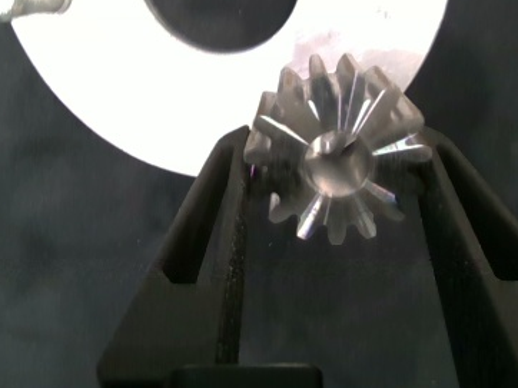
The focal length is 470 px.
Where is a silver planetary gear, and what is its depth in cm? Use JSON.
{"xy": [339, 123], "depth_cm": 10.4}
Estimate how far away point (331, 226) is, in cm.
11.0
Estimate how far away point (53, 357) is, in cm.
21.1
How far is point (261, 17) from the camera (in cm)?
14.7
